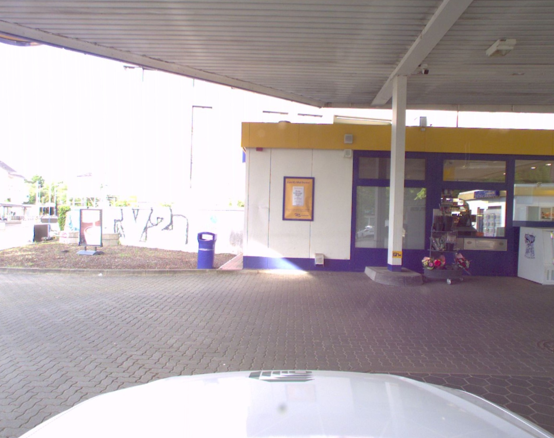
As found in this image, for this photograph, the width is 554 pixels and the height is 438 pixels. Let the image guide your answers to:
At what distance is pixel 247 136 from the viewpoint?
366 inches

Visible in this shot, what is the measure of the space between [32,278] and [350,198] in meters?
7.91

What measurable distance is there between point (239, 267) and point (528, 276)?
6674mm

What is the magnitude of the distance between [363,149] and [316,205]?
1.72 metres

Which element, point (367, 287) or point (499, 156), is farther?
point (499, 156)

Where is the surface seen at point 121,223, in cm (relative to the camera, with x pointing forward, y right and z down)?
(1876, -759, 20)

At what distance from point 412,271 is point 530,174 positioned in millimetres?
7167

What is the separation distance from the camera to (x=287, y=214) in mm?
9339

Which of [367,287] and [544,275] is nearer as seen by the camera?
[367,287]

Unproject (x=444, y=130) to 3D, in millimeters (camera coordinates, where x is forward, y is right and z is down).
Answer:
(9165, 3969, -2063)

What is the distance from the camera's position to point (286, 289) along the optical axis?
7402 millimetres

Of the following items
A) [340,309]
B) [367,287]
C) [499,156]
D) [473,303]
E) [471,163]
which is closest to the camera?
[340,309]

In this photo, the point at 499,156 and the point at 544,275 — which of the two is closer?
the point at 544,275

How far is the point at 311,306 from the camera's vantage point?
247 inches

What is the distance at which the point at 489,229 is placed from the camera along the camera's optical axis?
9.96 metres

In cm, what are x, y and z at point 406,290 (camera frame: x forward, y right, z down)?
(734, 247, 134)

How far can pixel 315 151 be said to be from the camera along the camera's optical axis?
9.35 meters

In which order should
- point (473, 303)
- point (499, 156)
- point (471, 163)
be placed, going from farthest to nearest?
1. point (471, 163)
2. point (499, 156)
3. point (473, 303)

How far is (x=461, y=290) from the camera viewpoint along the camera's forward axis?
292 inches

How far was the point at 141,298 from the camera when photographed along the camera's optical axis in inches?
276

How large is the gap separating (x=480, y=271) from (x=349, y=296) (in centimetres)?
428

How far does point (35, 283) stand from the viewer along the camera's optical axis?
8.58 meters

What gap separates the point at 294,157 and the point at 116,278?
507cm
